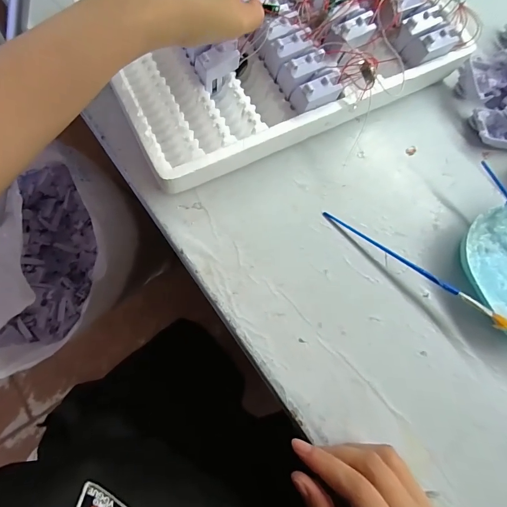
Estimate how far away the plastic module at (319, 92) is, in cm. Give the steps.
Endpoints: (290, 105), (340, 83)
True span: about 5.0 cm
Apparent span = sqrt((340 - 290)^2 + (105 - 83)^2) = 55 px
Focal length: about 340 px
Depth = focal length * true span / apparent span = 340 * 5.0 / 55 = 30.9 cm
